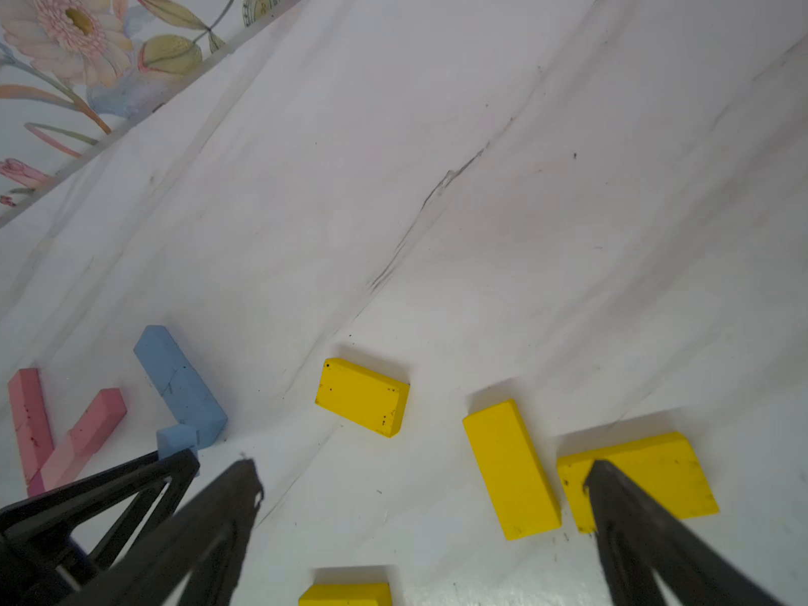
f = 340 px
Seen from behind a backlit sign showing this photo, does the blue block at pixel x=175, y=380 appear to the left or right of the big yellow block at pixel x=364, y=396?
Right
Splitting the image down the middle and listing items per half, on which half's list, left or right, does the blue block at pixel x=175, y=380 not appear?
Right
